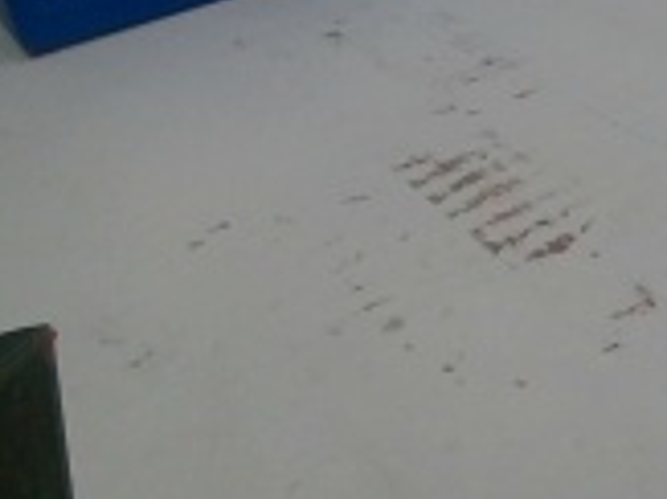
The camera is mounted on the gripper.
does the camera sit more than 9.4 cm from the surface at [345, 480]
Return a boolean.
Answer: True
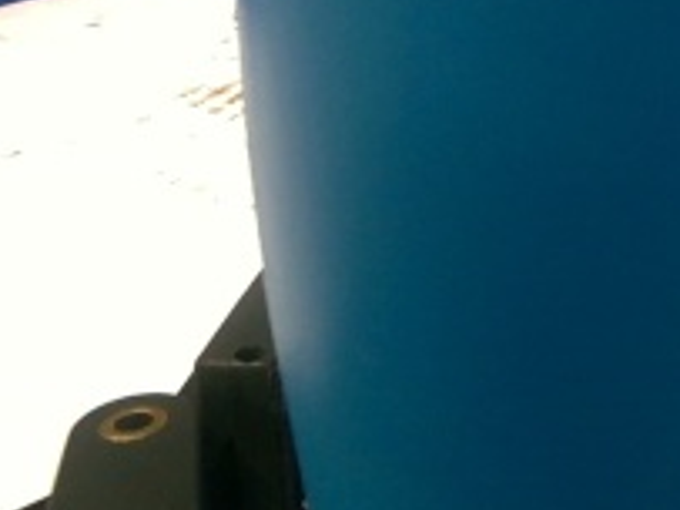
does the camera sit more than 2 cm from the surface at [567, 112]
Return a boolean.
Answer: True
